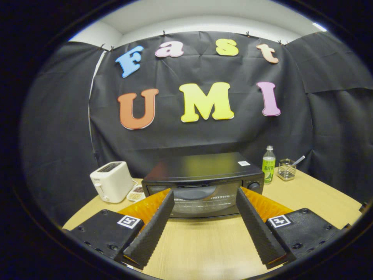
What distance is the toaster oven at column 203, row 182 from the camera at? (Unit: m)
0.274 m
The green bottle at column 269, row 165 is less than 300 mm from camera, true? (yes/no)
no
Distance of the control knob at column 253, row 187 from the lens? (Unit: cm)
25.6 cm
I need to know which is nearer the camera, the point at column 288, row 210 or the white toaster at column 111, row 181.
the point at column 288, row 210
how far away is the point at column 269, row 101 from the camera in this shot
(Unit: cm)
72.2 cm
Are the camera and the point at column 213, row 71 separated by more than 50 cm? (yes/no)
yes
